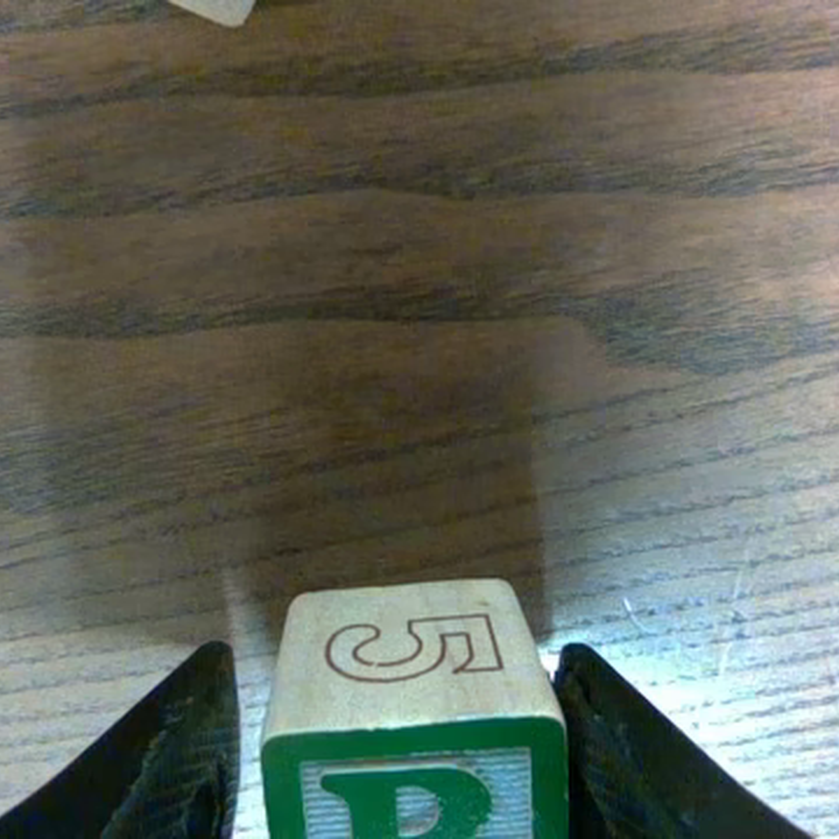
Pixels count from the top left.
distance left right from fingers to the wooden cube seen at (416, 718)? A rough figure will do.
right: 4 mm
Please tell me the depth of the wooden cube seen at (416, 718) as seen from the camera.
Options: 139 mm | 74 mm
74 mm
